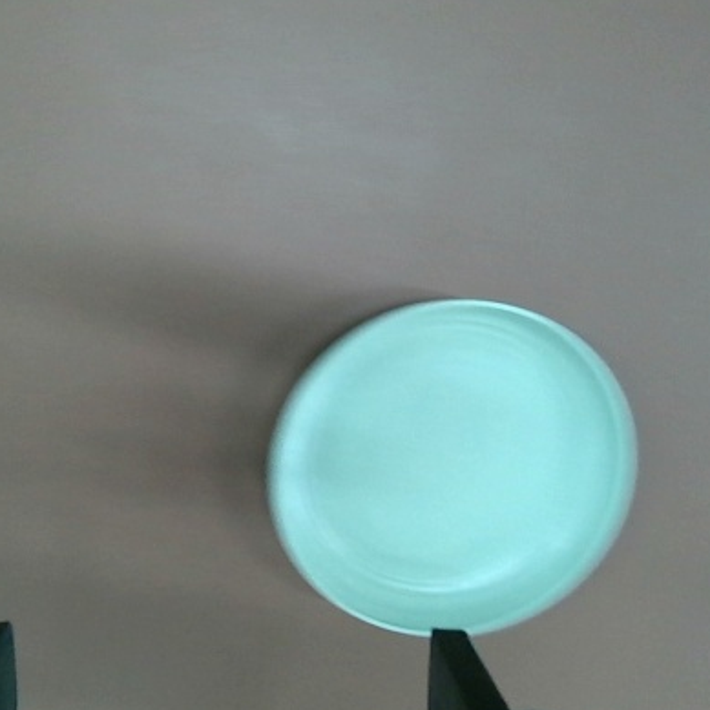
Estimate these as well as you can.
[request] Test item: indicate whether the round pale green plate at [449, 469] is located left or right of the gripper.
[reply] right
[request] Estimate how much forward motion is left before the fingertips come level with the round pale green plate. (Unit: metres) Roughly is fine.
[reply] 0.24
